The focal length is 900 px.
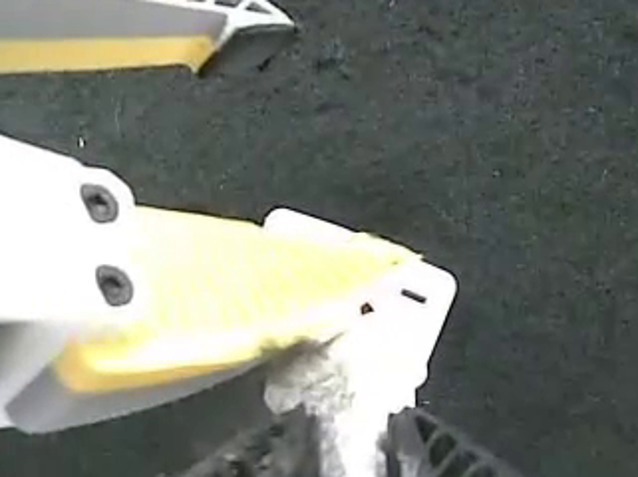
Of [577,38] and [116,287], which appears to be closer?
[116,287]

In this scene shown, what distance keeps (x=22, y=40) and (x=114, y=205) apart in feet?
0.119

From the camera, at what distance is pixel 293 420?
0.126 m

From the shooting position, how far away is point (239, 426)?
0.227 m

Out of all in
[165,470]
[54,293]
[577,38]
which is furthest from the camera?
[577,38]

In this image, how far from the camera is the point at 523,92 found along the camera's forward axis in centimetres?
24.3

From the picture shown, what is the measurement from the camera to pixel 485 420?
0.766 ft

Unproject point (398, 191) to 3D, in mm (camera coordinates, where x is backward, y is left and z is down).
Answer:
(-237, -21, -12)

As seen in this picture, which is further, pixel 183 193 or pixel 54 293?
pixel 183 193

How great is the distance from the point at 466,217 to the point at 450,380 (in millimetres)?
43

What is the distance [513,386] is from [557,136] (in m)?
0.069

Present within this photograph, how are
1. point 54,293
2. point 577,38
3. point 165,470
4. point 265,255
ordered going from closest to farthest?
1. point 54,293
2. point 265,255
3. point 165,470
4. point 577,38

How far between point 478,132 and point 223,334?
0.467 feet

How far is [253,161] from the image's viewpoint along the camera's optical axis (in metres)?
0.234

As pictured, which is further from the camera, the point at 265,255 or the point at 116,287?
the point at 265,255

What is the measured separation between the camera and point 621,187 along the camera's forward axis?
0.798ft

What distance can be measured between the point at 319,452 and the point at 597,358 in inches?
5.29

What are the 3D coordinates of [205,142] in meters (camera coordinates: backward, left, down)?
(-0.233, 0.028, -0.024)

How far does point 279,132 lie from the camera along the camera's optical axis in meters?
0.235

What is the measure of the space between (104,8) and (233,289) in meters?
0.046

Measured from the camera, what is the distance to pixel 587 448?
23.5cm

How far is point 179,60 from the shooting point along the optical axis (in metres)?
0.152

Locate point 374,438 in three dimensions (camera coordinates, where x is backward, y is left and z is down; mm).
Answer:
(-132, -8, 30)
